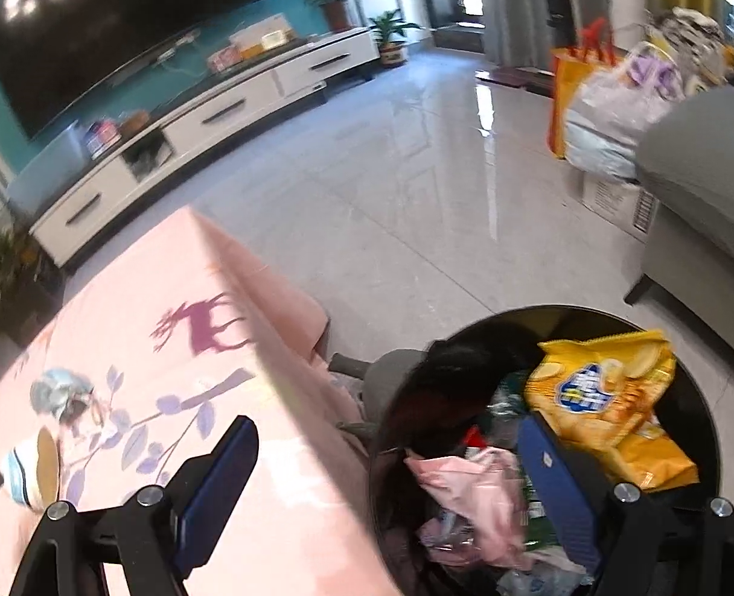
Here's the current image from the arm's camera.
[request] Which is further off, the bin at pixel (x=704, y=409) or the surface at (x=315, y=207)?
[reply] the surface at (x=315, y=207)
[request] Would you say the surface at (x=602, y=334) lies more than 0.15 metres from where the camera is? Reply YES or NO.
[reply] YES
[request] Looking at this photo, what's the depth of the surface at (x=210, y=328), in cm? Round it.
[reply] 32 centimetres
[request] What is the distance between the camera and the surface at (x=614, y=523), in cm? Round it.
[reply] 6 centimetres
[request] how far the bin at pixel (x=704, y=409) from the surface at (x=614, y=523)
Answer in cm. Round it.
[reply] 19 centimetres
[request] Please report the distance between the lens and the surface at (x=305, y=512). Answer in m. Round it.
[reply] 0.20 metres
